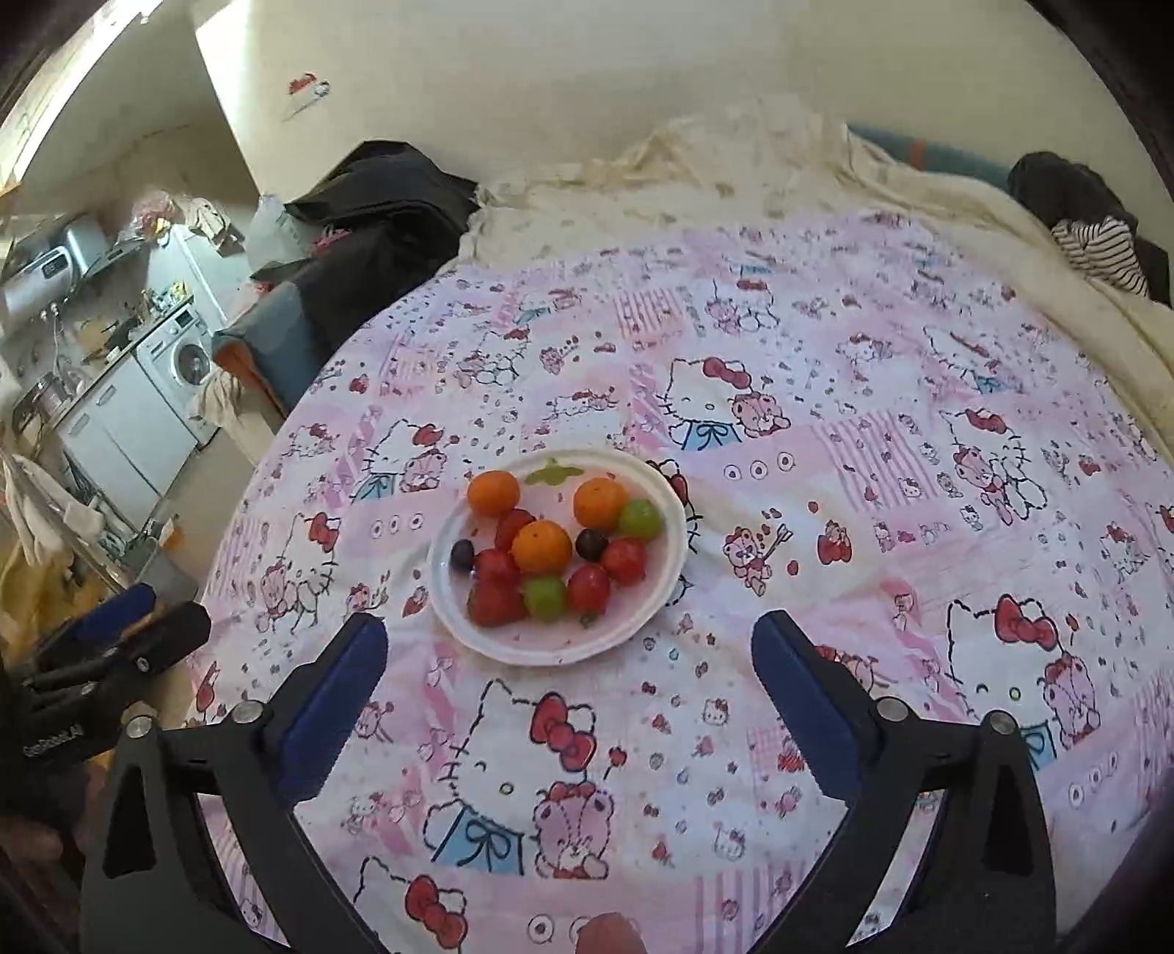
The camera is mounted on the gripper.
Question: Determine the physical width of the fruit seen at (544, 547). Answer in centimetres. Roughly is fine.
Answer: 5

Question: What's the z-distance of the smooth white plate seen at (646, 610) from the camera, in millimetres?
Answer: 281

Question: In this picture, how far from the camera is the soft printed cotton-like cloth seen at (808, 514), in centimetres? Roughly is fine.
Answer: 29

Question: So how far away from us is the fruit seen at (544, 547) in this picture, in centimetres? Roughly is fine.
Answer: 32

